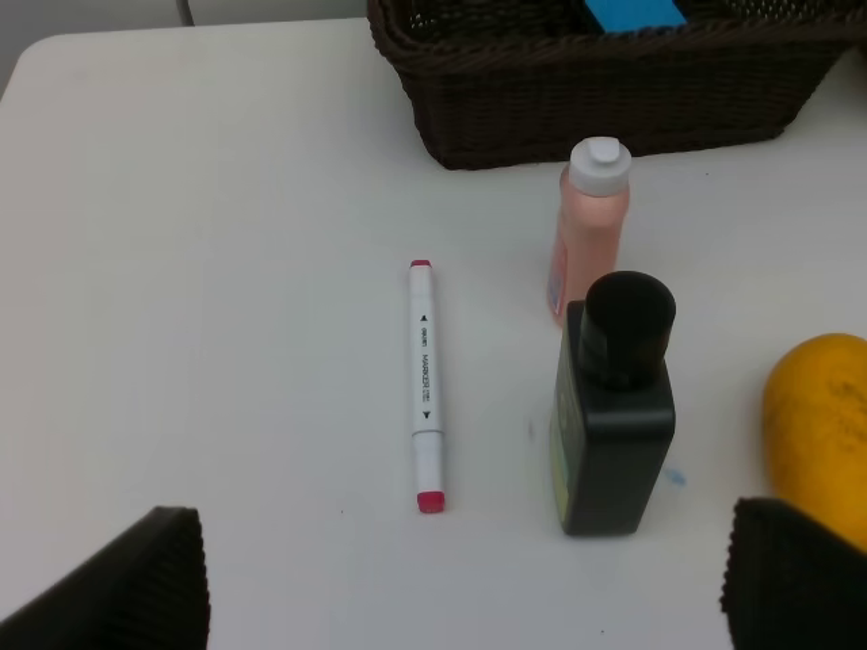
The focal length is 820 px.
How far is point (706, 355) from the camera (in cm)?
44.2
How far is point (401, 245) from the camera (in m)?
0.49
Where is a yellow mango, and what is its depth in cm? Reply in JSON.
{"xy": [821, 412], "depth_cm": 35.6}
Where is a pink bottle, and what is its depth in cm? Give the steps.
Location: (589, 224)
Edges: (557, 225), (619, 233)
Size in the image = sqrt((619 - 557)^2 + (233 - 225)^2) = 63 px
Physical size: about 3.1 cm
Depth = focal length * physical size / size in the image = 820 * 3.1 / 63 = 40.3 cm
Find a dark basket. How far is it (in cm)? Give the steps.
Location: (610, 95)
Edges: (403, 85), (818, 85)
Size in the image = 818 - 403 = 415 px
Physical size: about 24.9 cm
Depth = focal length * physical size / size in the image = 820 * 24.9 / 415 = 49.2 cm
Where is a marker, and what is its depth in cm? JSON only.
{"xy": [423, 387], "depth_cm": 41.4}
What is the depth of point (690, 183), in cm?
52.2
